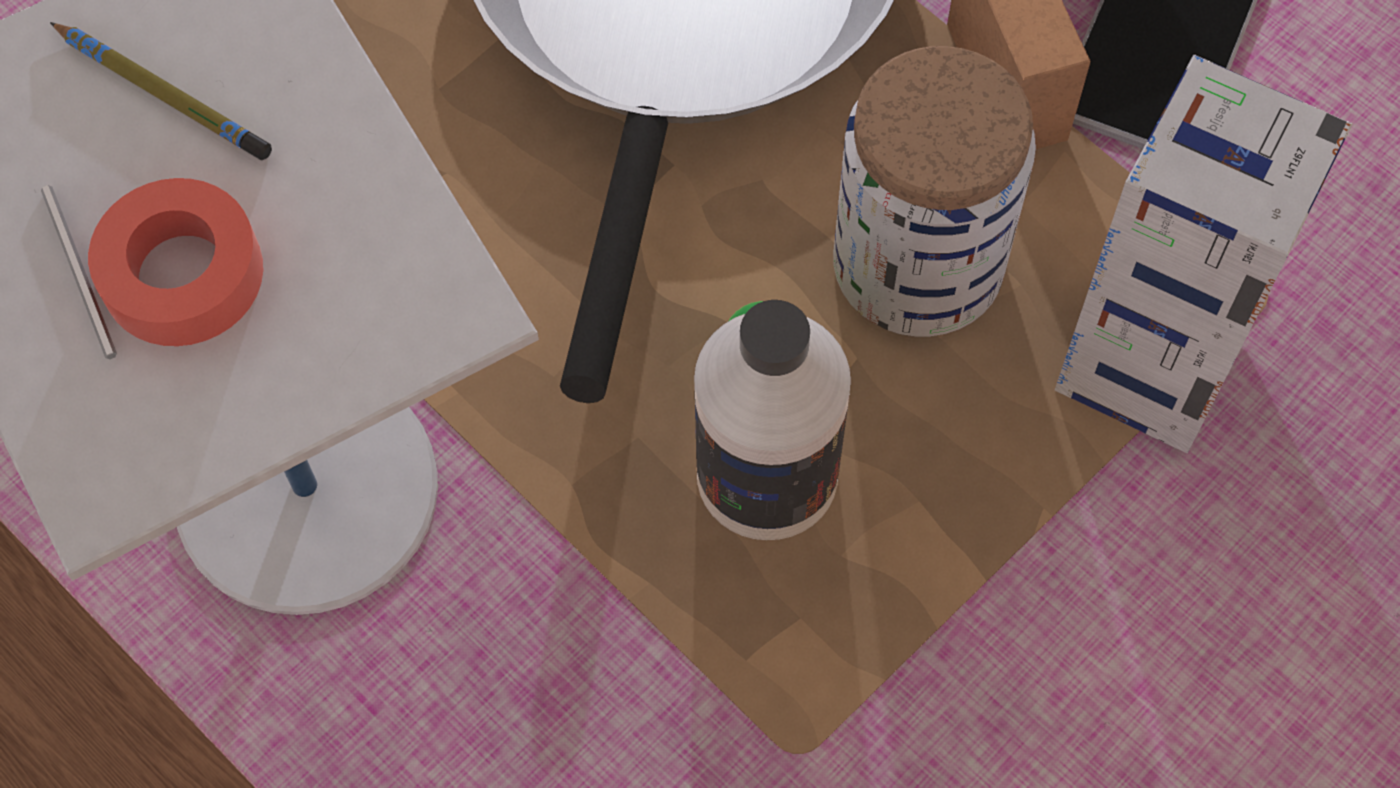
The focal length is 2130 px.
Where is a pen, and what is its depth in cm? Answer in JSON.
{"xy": [165, 91], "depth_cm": 80.4}
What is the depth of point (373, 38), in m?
1.15
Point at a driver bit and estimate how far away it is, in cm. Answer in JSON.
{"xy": [79, 272], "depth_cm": 77.5}
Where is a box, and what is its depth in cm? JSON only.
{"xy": [1029, 55], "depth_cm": 105.4}
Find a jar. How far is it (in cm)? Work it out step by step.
Pixel: (932, 189)
Endpoints: (841, 178), (1022, 204)
Apparent size = √((1022 − 841)² + (204 − 178)²) = 183 px
Physical size ≈ 8.4 cm
Distance = focal length × physical size ÷ apparent size = 2130 × 8.4 ÷ 183 = 97.8 cm
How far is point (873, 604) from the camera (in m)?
1.01
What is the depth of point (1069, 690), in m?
1.00
